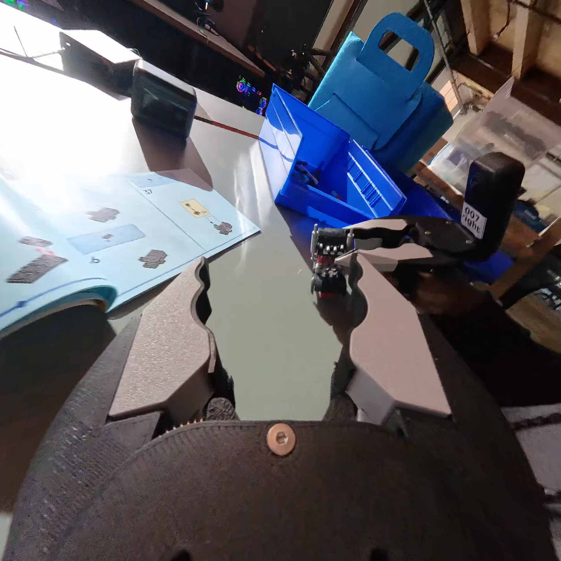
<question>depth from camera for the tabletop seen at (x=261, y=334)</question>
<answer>205 mm</answer>
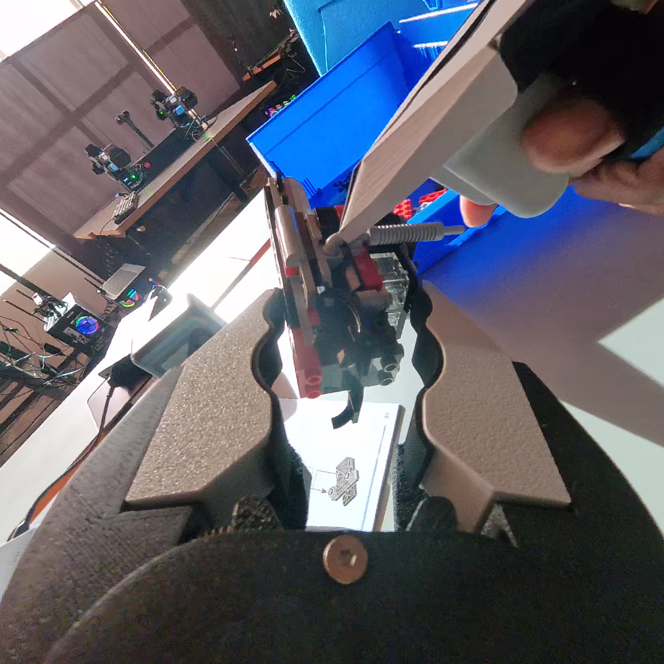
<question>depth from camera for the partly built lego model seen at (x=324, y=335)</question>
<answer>114 mm</answer>
